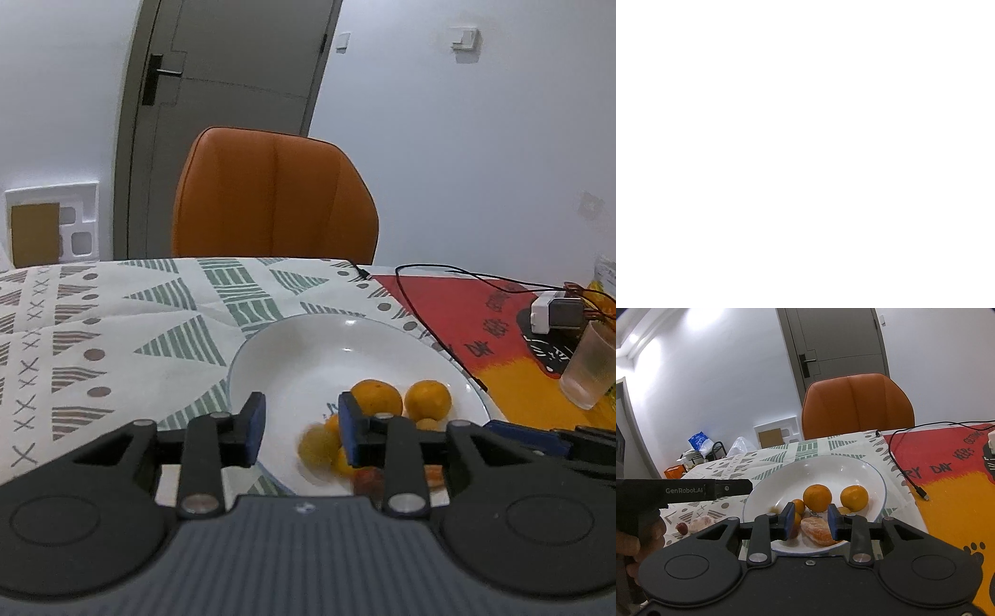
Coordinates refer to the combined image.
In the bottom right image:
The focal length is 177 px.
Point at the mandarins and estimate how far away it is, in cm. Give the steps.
Pixel: (817, 497)
Endpoints: (810, 509), (824, 485)
Size in pixels = √((824 − 810)² + (509 − 485)²) = 28 px
True size ≈ 4.0 cm
Depth = focal length × true size / size in pixels = 177 × 4.0 / 28 = 25.3 cm
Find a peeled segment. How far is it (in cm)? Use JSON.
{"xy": [817, 531], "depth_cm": 19.2}
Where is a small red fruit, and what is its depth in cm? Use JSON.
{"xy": [682, 527], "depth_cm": 26.6}
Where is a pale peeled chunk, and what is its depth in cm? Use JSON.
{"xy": [702, 523], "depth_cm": 26.7}
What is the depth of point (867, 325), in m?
1.187
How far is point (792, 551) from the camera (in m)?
0.166
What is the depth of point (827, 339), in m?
1.304
